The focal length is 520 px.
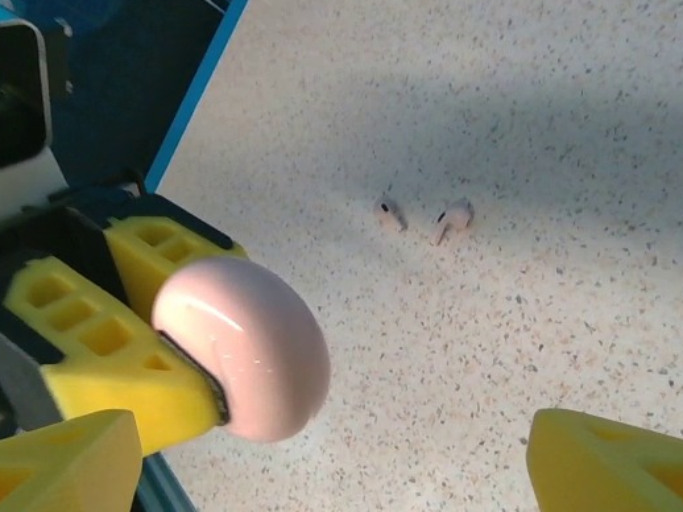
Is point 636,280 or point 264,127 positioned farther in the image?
point 264,127

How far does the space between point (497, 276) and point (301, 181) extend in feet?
0.718

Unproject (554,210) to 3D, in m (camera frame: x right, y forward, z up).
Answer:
(0.120, 0.294, 0.026)

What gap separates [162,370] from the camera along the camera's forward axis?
0.122 metres

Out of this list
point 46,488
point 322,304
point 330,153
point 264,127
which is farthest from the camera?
point 264,127

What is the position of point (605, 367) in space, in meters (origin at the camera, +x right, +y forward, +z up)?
(0.127, 0.251, -0.053)

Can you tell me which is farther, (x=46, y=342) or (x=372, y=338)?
(x=372, y=338)

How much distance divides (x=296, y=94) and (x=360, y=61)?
0.279ft

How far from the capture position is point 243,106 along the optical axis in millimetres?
586

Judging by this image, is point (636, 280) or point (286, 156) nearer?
point (636, 280)

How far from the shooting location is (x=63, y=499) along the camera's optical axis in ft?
0.226

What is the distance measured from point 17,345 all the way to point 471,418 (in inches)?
9.25

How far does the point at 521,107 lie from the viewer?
331 mm

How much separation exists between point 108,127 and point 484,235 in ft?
1.875

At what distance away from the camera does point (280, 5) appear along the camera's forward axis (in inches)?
23.91

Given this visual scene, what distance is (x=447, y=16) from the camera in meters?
0.405

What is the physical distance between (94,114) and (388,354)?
553 mm

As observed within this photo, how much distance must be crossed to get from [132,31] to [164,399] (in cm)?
68.8

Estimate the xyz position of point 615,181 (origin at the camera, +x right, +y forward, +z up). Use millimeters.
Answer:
(145, 276, 40)

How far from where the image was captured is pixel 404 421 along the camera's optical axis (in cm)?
31.5

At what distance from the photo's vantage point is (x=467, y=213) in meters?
0.325

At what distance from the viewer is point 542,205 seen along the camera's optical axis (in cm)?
30.0

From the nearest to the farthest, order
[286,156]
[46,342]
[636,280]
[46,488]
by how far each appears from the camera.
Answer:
[46,488] < [46,342] < [636,280] < [286,156]
